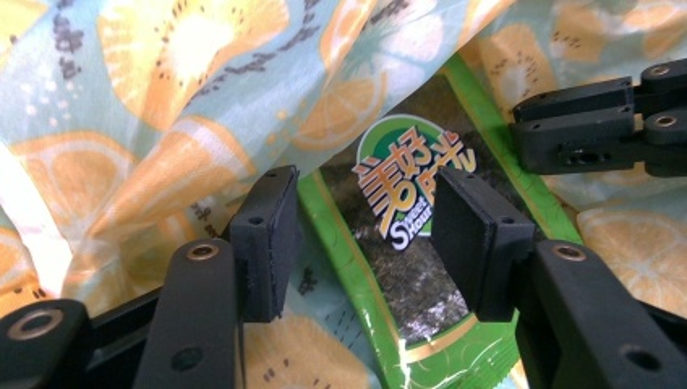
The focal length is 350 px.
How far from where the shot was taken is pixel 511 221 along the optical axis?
75 mm

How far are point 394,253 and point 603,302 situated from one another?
7.1 cm

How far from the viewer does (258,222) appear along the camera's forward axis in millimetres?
74

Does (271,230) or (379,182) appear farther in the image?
(379,182)

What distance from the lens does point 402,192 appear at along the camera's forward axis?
13.3 centimetres

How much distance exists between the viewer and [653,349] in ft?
0.152

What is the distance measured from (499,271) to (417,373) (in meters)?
0.053

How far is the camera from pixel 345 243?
11.6 cm

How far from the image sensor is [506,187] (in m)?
0.147

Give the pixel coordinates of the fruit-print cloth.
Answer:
(161, 104)

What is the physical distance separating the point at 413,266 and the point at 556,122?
78 mm

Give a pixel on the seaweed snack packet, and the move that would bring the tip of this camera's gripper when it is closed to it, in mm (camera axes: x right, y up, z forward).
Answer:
[405, 268], offset (12, -23, 10)

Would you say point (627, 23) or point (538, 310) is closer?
point (538, 310)

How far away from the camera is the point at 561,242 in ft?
0.236

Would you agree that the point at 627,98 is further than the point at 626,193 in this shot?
No

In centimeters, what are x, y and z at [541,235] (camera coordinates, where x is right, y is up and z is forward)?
(8.0, -1.7, 14.2)

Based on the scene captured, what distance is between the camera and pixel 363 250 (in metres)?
0.118

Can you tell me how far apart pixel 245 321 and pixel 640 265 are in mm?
164

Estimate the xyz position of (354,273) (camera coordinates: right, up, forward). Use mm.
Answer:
(3, -25, 113)
